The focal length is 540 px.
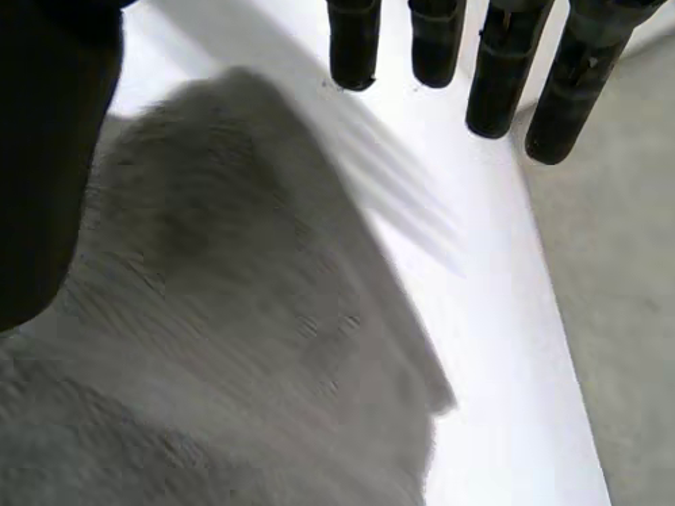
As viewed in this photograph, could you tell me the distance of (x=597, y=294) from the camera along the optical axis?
2.134ft

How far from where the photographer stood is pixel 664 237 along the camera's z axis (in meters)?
0.628

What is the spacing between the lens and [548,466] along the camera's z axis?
453 mm

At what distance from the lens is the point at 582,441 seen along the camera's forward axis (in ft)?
1.799

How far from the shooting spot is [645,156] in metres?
0.684

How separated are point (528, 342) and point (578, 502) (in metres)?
0.150

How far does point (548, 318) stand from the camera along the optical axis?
62.2 cm

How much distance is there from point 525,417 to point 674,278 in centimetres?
29.0

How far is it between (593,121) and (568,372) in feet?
1.214

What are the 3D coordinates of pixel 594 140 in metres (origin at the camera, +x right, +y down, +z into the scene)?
(0.356, -0.156, 0.742)

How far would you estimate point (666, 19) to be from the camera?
0.742 meters

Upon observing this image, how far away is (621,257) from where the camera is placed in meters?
0.651

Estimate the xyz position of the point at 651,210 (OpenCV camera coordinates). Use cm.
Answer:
(38.3, -5.2, 65.0)

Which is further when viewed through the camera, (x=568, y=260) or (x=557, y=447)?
(x=568, y=260)

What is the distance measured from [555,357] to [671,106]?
0.373 meters

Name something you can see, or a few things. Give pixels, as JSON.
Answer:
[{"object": "towel", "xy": [245, 407]}]

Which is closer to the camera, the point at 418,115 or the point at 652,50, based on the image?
the point at 418,115
